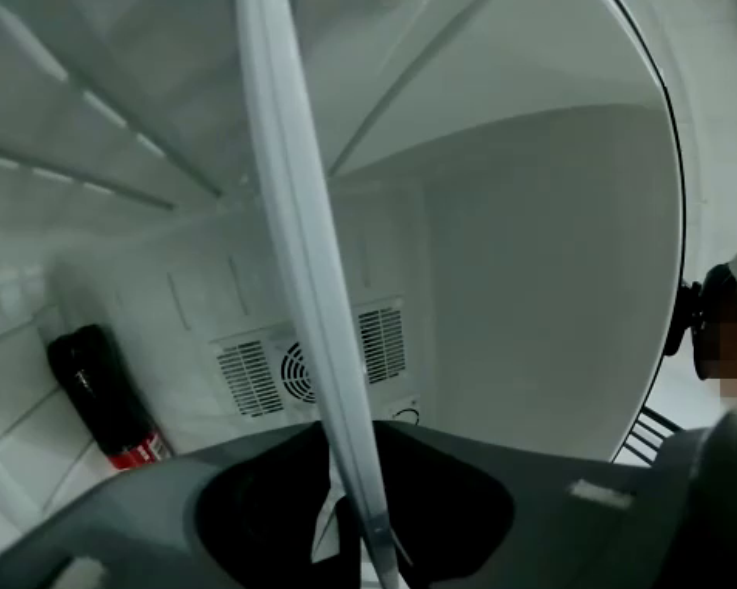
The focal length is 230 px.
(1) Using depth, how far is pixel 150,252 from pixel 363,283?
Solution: The actual distance between pixel 150,252 and pixel 363,283 is close to 18.7 cm.
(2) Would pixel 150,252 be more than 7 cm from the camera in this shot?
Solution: yes
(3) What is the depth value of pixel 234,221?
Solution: The distance from the camera to pixel 234,221 comes out to 15.9 cm.
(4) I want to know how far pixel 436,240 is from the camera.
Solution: Pixel 436,240 sits 22.3 cm from the camera.
